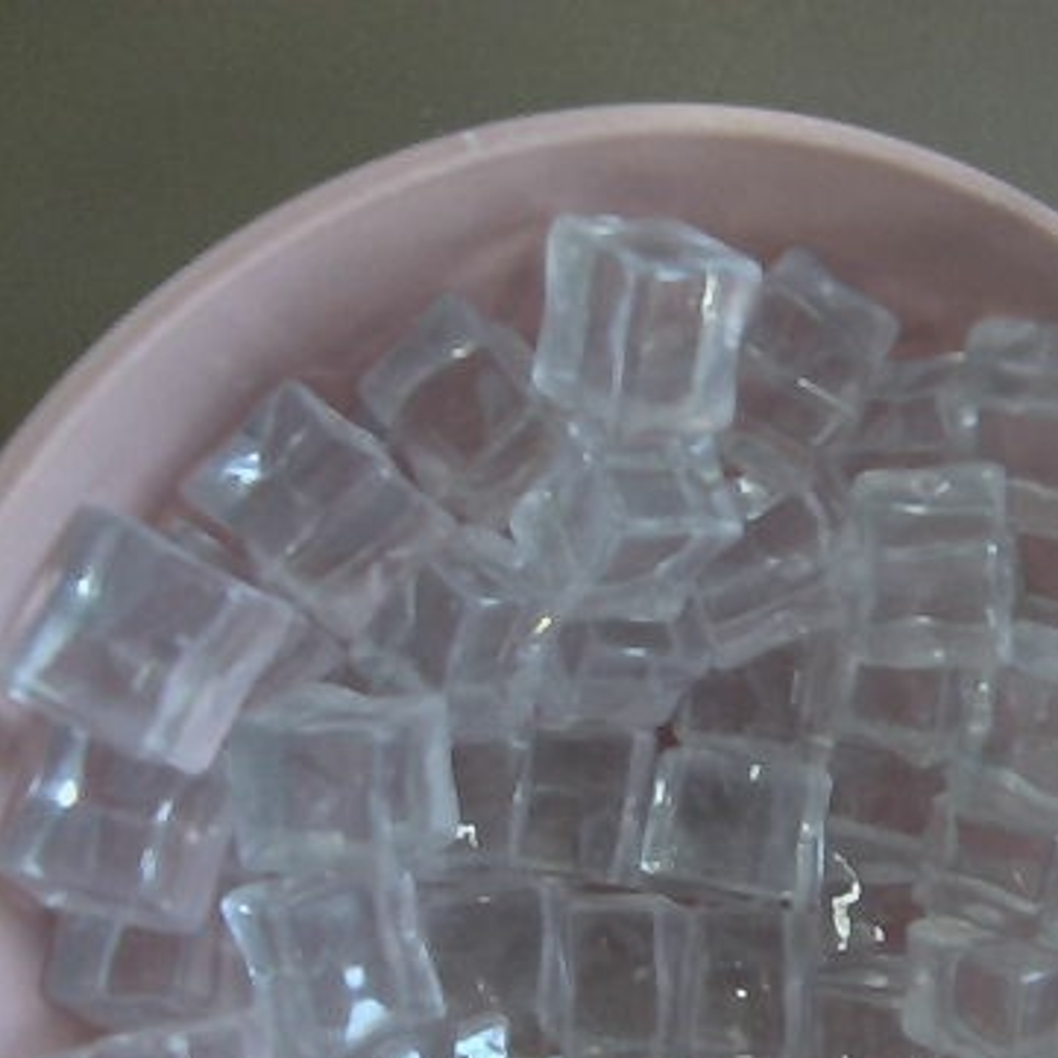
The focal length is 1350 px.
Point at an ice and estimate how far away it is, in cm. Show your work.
Pixel: (145, 646)
Edges: (46, 595), (241, 702)
Span in the image = √((241 − 46)² + (702 − 595)²) = 222 px
Real span ≈ 2.5 cm
Distance = focal length × real span / span in the image = 1350 × 2.5 / 222 = 15.2 cm
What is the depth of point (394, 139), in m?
0.245
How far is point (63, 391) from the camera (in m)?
0.136
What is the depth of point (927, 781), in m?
0.213
